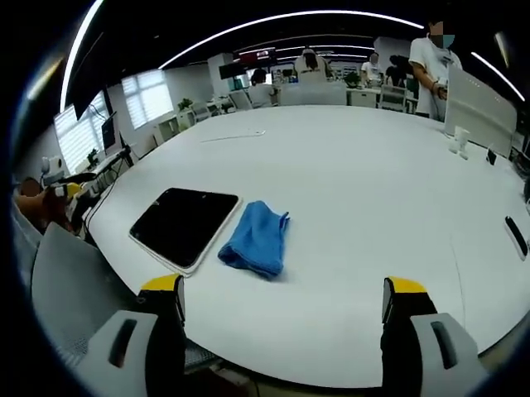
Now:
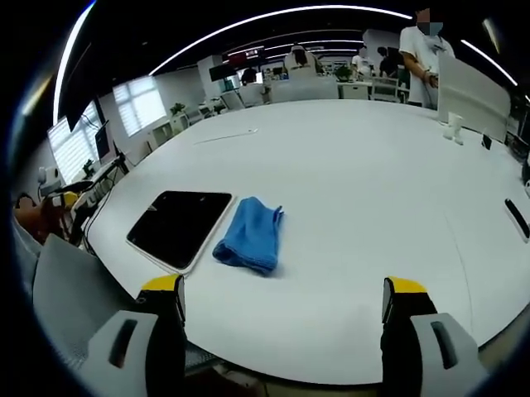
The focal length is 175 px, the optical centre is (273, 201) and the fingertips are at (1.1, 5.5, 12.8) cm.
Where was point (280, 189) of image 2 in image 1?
[286, 194]
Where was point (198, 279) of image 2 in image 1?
[201, 280]
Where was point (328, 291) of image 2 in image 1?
[330, 296]
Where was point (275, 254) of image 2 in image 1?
[280, 259]
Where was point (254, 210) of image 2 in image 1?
[261, 214]
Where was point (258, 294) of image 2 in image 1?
[261, 296]
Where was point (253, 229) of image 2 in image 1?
[259, 231]
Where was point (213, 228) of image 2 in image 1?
[218, 229]
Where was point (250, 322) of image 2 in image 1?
[252, 323]
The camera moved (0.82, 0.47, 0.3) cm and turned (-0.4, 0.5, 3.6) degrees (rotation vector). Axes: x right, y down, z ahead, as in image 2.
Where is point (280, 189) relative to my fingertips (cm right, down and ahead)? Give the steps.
Same point in image 1: (286, 194)
Lens distortion: small
Without the rotation = (286, 194) rotated by (0.4, -0.5, -3.6) degrees = (284, 192)
Parallax in x = 284 - 280 = 4 px, too small to triangulate
Estimated depth: about 29.1 cm
Right of the camera = (x - centre x) * depth / focal length = (280 - 273) * 29.1 / 175 = 1.2 cm
Down from the camera = (y - centre y) * depth / focal length = (189 - 201) * 29.1 / 175 = -2.0 cm
From the fingertips = (right, down, depth) - fingertips = (1.2, -2.0, 29.1) - (1.1, 5.5, 12.8) = (0.1, -7.5, 16.3) cm
Is that point where the fingertips would close? no
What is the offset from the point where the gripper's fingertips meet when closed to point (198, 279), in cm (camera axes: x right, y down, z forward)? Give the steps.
Same point in image 1: (201, 280)
Lens distortion: too large to triangulate
Estimated depth: about 18.6 cm
Right of the camera: about -9.3 cm
Down from the camera: about 9.7 cm
From the fingertips = (right, down, depth) - fingertips = (-9.3, 9.7, 18.6) - (1.1, 5.5, 12.8) = (-10.4, 4.2, 5.8) cm
Is that point where the fingertips would close? no
